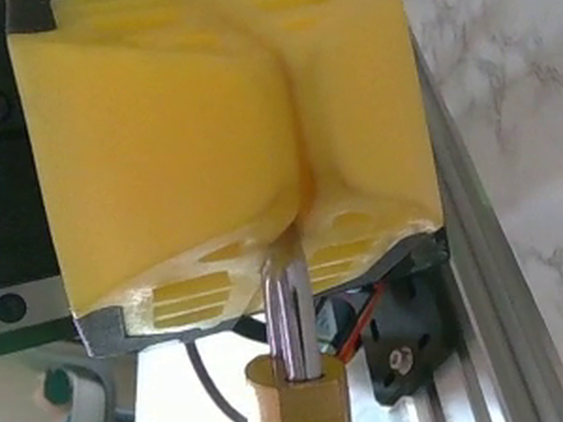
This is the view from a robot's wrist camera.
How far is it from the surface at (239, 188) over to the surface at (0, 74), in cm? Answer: Approx. 8.2cm
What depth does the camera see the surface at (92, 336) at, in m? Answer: Approx. 0.095m
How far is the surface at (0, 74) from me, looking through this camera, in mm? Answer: Approx. 135mm
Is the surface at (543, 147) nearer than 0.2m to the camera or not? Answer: No
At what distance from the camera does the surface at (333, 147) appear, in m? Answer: Approx. 0.070m
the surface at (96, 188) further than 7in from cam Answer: No
